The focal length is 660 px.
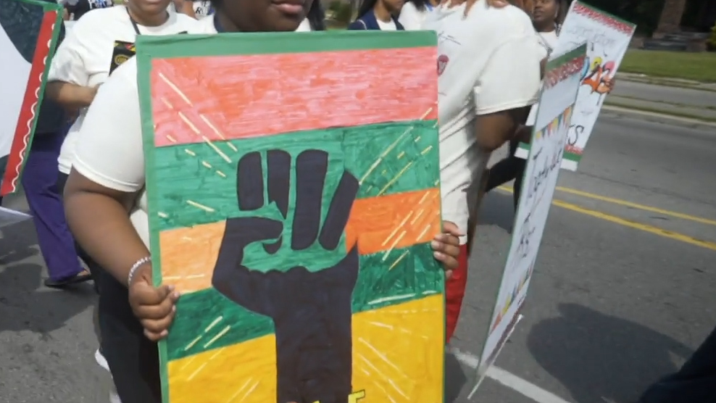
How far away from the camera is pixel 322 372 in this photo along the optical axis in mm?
1407

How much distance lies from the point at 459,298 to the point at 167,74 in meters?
1.80

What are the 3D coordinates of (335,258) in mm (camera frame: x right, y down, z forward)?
(-54, 118, 1387)

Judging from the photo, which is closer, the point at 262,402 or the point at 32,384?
the point at 262,402

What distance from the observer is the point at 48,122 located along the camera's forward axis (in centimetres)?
360

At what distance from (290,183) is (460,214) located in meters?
1.11

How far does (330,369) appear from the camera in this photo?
1416 mm

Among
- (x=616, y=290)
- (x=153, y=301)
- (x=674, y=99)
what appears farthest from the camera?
(x=674, y=99)

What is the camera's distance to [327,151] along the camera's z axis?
4.44 ft

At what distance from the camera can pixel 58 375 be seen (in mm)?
2873

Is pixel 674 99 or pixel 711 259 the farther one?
pixel 674 99

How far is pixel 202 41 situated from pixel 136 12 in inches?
80.4

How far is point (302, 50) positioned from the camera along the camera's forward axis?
131 centimetres

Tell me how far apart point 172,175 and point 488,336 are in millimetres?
1419

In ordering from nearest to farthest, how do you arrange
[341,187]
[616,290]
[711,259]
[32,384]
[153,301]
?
[153,301], [341,187], [32,384], [616,290], [711,259]

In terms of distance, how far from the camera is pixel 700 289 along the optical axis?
5109 millimetres

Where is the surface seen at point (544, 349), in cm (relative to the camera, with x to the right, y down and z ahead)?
(98, 80, 387)

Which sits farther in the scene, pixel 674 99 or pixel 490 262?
pixel 674 99

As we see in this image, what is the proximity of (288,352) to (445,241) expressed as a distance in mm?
465

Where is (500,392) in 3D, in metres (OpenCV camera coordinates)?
(0.64, 0.90, 3.34)

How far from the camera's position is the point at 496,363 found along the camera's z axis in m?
3.63

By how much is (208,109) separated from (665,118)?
13834mm

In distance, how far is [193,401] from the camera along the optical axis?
1213mm
